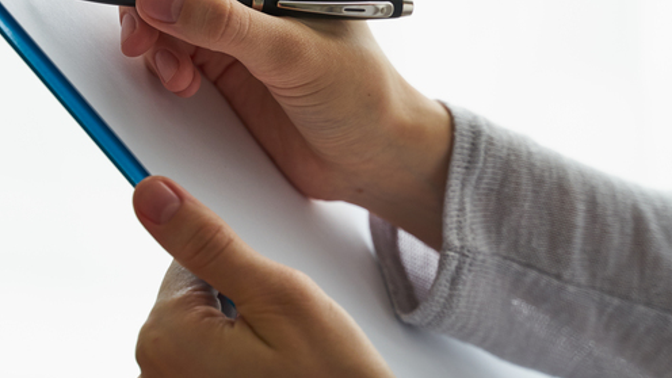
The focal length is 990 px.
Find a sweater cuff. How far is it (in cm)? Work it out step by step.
Pixel: (417, 259)
Endpoints: (404, 321), (472, 115)
Size in the image = √((472 - 404)² + (321 - 115)²) = 217 px
Physical size ≈ 9.1 cm
Distance = focal length × physical size / size in the image = 990 × 9.1 / 217 = 41.5 cm
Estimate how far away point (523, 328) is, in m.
0.404
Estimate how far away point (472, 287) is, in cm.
39.2
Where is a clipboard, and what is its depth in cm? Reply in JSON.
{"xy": [247, 190], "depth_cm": 37.0}
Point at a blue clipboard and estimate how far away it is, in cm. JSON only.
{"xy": [39, 64], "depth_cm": 30.1}
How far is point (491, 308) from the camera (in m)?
0.397
